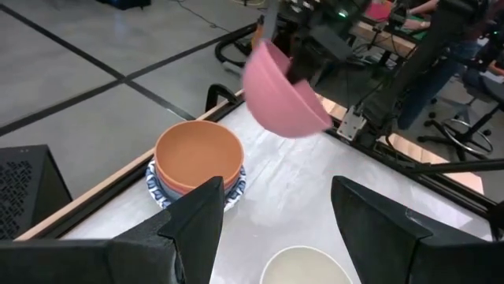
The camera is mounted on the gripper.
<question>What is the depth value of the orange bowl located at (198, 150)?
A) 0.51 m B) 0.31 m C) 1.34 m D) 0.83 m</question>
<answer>A)</answer>
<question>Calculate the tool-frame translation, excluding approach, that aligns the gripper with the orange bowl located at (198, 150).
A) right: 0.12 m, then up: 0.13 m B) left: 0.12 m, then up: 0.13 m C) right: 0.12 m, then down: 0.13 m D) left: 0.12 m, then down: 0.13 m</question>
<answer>D)</answer>
